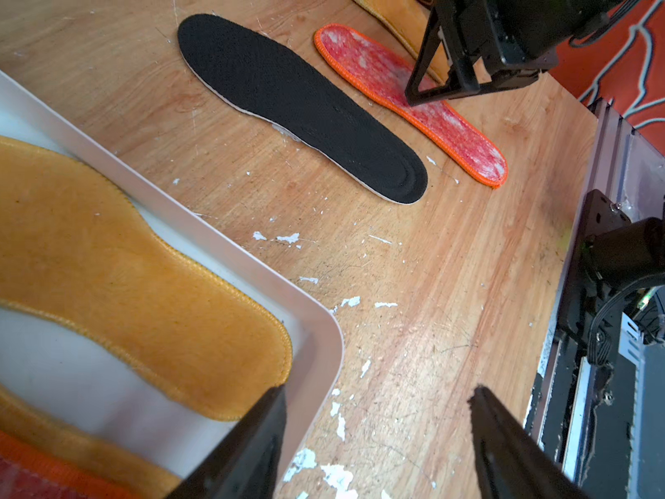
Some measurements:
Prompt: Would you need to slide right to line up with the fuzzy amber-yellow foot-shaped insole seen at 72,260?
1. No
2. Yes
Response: 1.

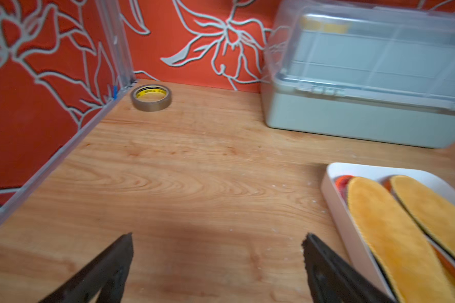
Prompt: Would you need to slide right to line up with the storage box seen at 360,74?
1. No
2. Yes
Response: 2.

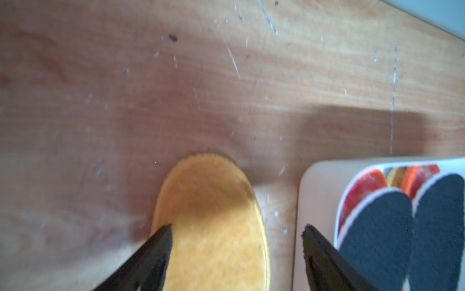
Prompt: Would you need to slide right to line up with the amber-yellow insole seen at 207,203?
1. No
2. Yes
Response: 1.

